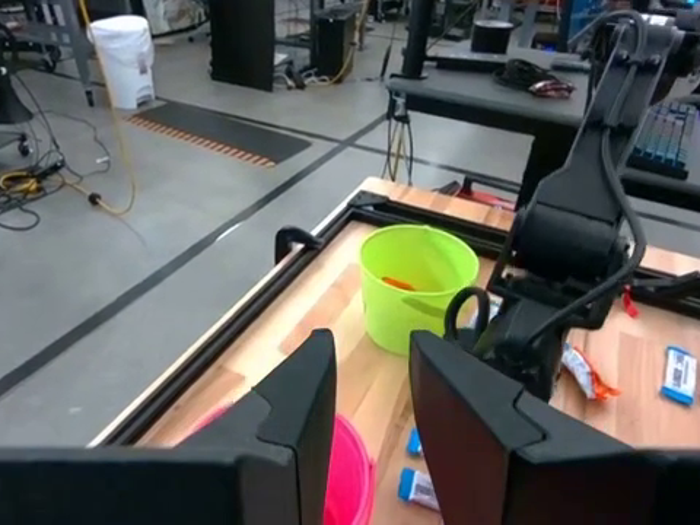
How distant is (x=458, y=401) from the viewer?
0.076 metres

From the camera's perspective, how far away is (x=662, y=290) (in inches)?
27.53

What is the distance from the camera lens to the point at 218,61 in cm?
437.8

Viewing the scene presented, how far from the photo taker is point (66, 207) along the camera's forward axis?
2.518 meters

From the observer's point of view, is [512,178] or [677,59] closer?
[677,59]

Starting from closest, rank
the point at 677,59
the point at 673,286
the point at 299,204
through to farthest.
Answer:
the point at 677,59 < the point at 673,286 < the point at 299,204

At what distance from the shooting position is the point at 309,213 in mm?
2567

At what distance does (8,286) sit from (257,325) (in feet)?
6.240

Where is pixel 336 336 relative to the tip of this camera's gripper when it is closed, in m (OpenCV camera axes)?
(-0.025, 0.077, 0.513)

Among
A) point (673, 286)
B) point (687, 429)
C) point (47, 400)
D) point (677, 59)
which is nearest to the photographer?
point (677, 59)

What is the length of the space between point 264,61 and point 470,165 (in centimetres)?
219.3

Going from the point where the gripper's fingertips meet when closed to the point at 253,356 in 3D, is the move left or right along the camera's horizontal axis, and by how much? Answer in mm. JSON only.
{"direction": "left", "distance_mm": 127}

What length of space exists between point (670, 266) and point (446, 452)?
866 millimetres

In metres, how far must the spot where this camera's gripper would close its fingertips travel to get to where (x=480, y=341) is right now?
0.246

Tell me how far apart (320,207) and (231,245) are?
57.5 cm

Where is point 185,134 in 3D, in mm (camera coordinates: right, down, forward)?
(-1206, -936, 3420)

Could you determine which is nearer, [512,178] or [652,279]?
[652,279]

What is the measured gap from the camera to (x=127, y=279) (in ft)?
6.681

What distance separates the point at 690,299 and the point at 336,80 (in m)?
4.402

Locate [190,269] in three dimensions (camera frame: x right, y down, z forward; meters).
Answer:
(-0.726, 0.030, 2.114)

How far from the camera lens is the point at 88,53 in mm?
3838

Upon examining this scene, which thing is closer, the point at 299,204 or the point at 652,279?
the point at 652,279

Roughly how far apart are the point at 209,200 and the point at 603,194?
2.521 m

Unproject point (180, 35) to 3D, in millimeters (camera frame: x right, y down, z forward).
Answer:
(-2066, -2753, 5643)

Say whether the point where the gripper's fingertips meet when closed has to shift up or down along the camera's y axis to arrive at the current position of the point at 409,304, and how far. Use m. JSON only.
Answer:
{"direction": "down", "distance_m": 0.027}

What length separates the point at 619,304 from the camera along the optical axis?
710 millimetres

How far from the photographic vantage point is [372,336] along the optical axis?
61.4cm
